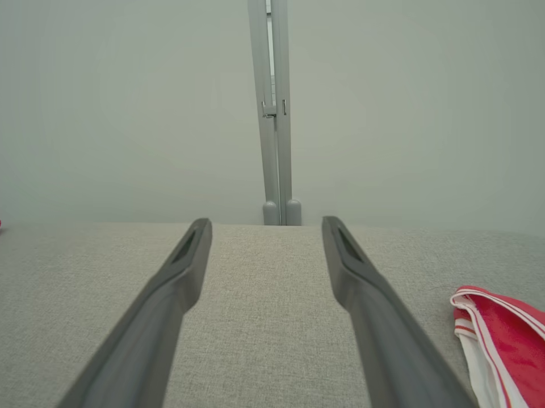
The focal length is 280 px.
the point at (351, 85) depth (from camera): 23.8in
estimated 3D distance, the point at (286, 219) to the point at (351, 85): 14.1in
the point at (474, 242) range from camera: 14.2in
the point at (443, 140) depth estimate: 25.0in
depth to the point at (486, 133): 24.3in
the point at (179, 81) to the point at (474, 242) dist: 24.6in
